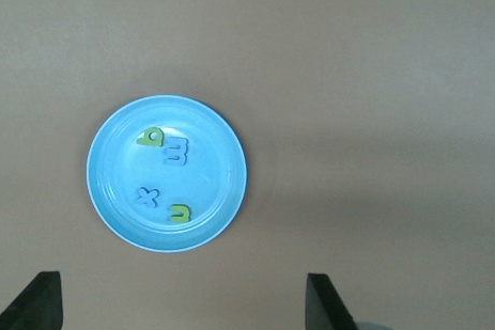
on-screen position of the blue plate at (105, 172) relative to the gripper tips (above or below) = above
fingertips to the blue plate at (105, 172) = 0.389 m
